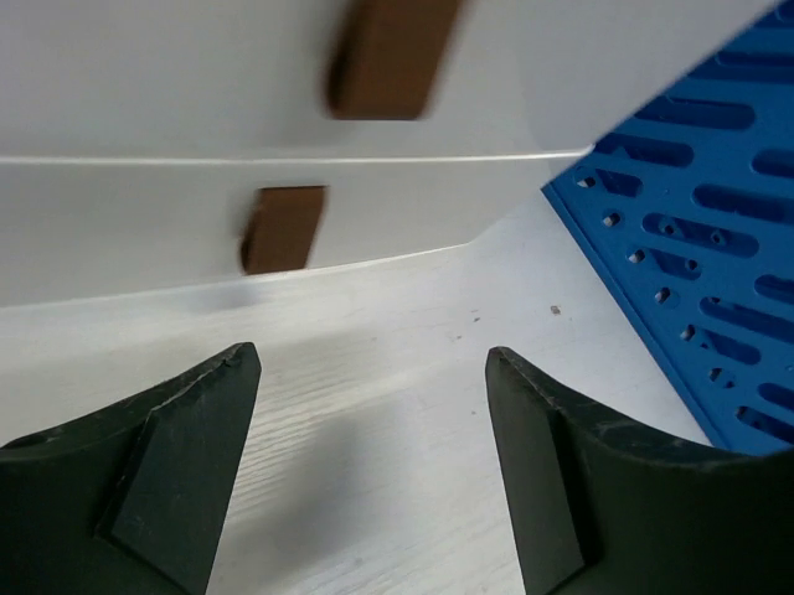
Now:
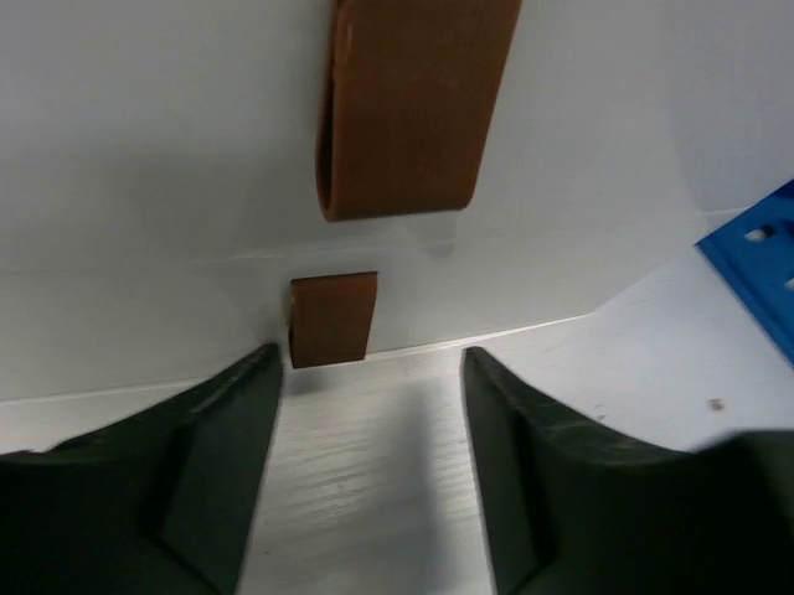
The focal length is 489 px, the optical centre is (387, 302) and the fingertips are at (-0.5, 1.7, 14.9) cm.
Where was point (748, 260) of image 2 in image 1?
[577, 202]
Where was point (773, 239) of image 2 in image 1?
[594, 187]
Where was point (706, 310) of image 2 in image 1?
[549, 240]
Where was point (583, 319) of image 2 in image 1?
[463, 246]
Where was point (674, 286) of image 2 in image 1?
[526, 223]
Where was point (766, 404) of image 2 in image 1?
[586, 309]
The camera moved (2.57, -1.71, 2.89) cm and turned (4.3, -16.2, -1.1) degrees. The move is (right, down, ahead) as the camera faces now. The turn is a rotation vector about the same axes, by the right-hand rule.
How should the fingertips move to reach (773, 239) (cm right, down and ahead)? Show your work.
Same point in image 1: (594, 187)
Lens distortion: small, but there's too little parallax to triangulate reliably
Estimated depth ≈ 20.5 cm
Right of the camera ≈ 16.4 cm
Down from the camera ≈ -2.7 cm
From the fingertips = (right, down, depth) − fingertips = (16.4, -2.7, 20.5) − (-0.5, 1.7, 14.9) = (16.9, -4.4, 5.6) cm
Would closing now pinch that exact spot? no
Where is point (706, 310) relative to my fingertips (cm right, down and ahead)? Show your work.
Same point in image 1: (549, 240)
Lens distortion: small
Without the rotation = (549, 240) rotated by (-4.3, 16.2, 1.1) degrees = (723, 276)
Disparity in y = 276 − 310 = -34 px
Pixels from centre = 276 − 302 = -26 px
Depth = (focal length × move down − pixels from centre × move ahead) ÷ disparity = (489 × (-1.71) − (-26) × 2.89) ÷ (-34) = (-836.19 − (-75.14)) ÷ (-34) = -761.05 ÷ (-34) = 22.4 cm
Right of the camera ≈ 14.8 cm
Down from the camera ≈ 0.4 cm
From the fingertips = (right, down, depth) − fingertips = (14.8, 0.4, 22.4) − (-0.5, 1.7, 14.9) = (15.3, -1.3, 7.5) cm
Would closing now pinch that exact spot? no
